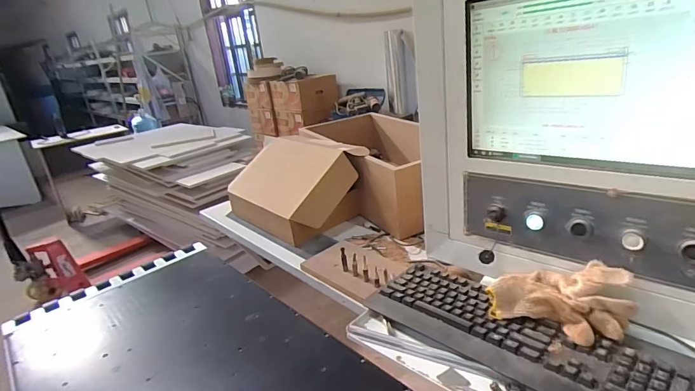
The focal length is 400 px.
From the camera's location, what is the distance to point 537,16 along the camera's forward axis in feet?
1.803

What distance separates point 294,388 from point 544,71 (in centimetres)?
77.6

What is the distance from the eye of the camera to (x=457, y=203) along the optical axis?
0.746m

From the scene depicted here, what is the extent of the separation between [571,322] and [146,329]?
3.523 feet

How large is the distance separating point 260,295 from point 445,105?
0.785m

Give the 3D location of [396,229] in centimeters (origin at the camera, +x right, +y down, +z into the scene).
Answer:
(13.0, 9.1, 107.1)

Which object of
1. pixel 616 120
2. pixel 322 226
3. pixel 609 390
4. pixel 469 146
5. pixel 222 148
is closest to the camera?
pixel 609 390

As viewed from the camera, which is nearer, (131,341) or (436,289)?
(436,289)

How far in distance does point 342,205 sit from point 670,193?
0.755 meters

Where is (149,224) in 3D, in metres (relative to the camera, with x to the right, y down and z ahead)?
(-1.275, 0.186, 2.588)

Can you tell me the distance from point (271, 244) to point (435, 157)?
55.8cm

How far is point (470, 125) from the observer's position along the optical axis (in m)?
0.674

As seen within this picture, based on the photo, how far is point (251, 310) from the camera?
1.135m

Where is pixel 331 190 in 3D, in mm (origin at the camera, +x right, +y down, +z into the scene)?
(-43, -15, 1118)

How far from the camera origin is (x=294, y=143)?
1209mm

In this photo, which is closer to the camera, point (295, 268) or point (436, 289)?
point (436, 289)

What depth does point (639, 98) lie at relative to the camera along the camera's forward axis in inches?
20.24

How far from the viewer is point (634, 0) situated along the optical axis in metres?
0.476

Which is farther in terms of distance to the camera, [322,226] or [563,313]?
[322,226]

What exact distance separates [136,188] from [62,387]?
1681 mm

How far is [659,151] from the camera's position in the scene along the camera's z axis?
0.517 metres

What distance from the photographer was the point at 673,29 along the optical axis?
46.6 cm

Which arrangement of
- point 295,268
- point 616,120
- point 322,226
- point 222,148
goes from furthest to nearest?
point 222,148 > point 322,226 > point 295,268 > point 616,120
